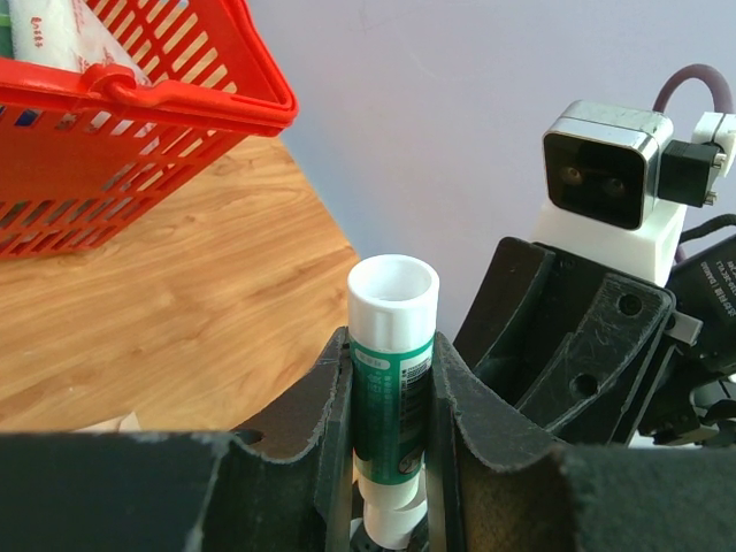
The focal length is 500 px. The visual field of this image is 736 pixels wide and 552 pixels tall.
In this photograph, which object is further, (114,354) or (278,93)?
(114,354)

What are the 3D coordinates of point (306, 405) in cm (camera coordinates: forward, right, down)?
(9.0, -1.1, 2.3)

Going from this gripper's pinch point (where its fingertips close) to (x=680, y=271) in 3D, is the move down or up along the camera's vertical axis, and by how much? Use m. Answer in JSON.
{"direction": "up", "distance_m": 0.021}

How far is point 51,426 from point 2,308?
9.7 centimetres

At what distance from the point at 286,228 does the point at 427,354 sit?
611 millimetres

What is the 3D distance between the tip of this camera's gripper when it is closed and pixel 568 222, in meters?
0.104

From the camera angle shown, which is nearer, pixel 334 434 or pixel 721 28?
pixel 334 434

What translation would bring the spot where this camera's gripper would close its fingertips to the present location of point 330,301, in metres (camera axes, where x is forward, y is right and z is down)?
(0.539, -0.058, 0.017)

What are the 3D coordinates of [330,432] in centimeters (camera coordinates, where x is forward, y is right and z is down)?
(8.2, -0.6, 2.6)

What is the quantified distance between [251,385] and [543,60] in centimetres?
56.2

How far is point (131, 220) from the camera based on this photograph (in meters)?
0.426

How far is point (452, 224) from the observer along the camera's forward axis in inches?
30.84

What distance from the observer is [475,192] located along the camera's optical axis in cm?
75.4

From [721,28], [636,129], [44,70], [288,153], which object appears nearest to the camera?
[636,129]

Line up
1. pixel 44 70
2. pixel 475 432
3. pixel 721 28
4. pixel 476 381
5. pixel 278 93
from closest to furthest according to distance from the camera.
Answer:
1. pixel 475 432
2. pixel 476 381
3. pixel 44 70
4. pixel 278 93
5. pixel 721 28

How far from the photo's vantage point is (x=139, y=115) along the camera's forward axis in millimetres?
269

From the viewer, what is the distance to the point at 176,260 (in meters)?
0.532

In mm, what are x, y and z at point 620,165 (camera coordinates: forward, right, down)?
(176, 92, -41)

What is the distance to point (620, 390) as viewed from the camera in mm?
171

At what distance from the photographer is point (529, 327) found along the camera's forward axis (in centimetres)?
19.6

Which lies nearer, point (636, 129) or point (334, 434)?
point (334, 434)

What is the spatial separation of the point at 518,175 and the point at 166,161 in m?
0.517

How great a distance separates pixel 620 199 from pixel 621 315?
0.048 meters

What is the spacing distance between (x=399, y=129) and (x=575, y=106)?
610 millimetres

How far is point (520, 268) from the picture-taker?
193mm

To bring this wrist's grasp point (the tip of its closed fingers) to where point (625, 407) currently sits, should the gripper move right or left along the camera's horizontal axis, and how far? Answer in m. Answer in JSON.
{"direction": "right", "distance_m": 0.085}

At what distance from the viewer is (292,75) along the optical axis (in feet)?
2.719
